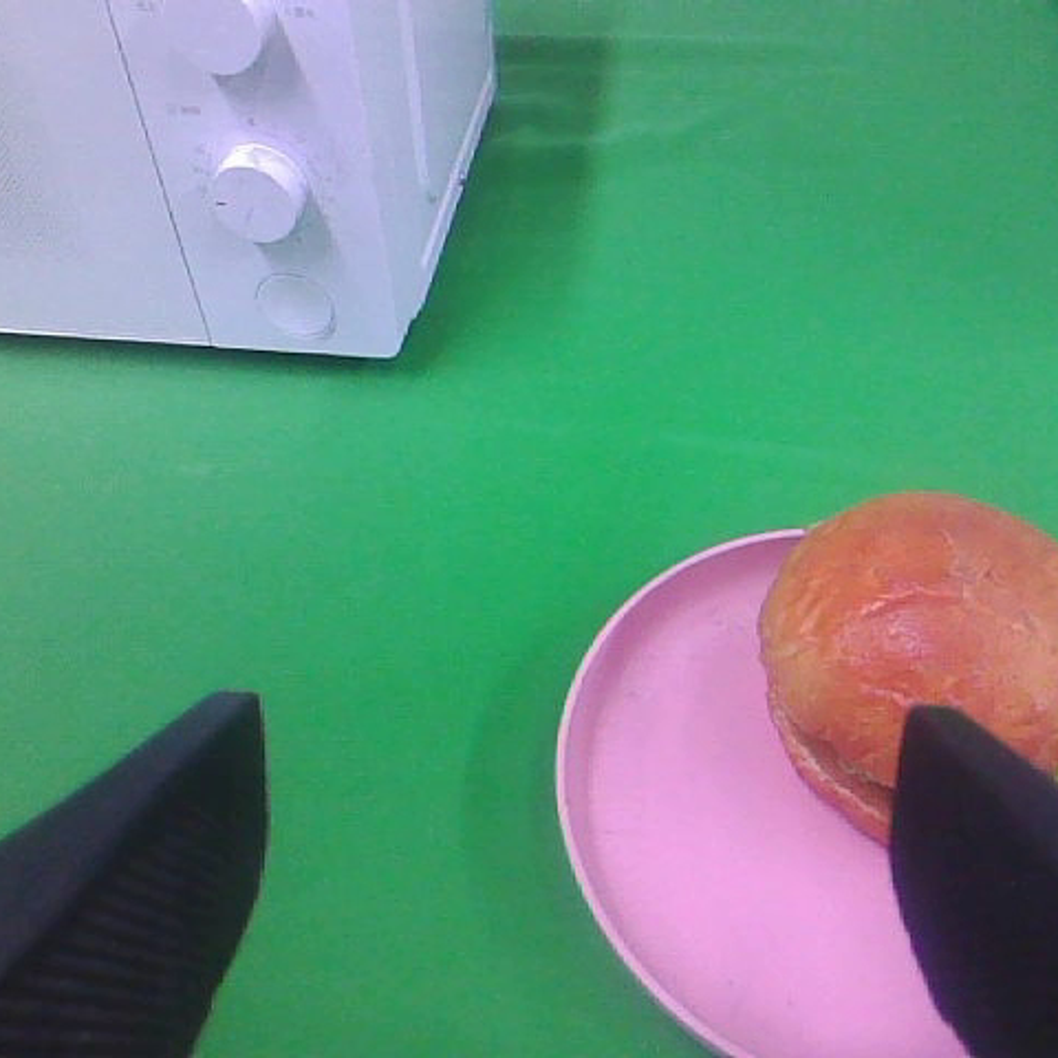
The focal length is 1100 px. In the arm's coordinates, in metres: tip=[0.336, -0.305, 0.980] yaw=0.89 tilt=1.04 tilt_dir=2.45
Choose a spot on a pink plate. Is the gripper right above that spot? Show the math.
Pink plate: pixel (748, 904)
Going straight down, the gripper lands: below the picture
Gap right in the picture ≈ 0.061 m
Gap up in the picture ≈ 0.069 m
Picture right, in the arm's axes = (cos(yaw), sin(yaw)) = (cos(0.89), sin(0.89)) = (0.629, 0.777)
Picture up, in the arm's axes = (-sin(yaw), cos(yaw)) = (-0.777, 0.629)
Move = gap right × picture right + gap up × picture up = 0.061 × (0.629, 0.777) + 0.069 × (-0.777, 0.629) = (-0.015, 0.091) m
New position = tip + move = (0.336, -0.305) + (-0.015, 0.091) = (0.321, -0.214) m
Distance to move = √((-0.015)² + 0.091²) = 0.092 m
Lined up (within 0.02 m)? 0.092 ≥ 0.02, so no
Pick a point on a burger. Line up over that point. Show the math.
Burger: pixel (920, 596)
Going straight down, the gripper lands: below the picture
Gap right in the picture ≈ 0.104 m
Gap up in the picture ≈ 0.127 m
Picture right, in the arm's axes = (cos(yaw), sin(yaw)) = (cos(0.89), sin(0.89)) = (0.629, 0.777)
Picture up, in the arm's axes = (-sin(yaw), cos(yaw)) = (-0.777, 0.629)
Move = gap right × picture right + gap up × picture up = 0.104 × (0.629, 0.777) + 0.127 × (-0.777, 0.629) = (-0.033, 0.161) m
New position = tip + move = (0.336, -0.305) + (-0.033, 0.161) = (0.303, -0.144) m
Distance to move = √((-0.033)² + 0.161²) = 0.164 m
Lined up already (within 0.02 m)? 0.164 ≥ 0.02, so no
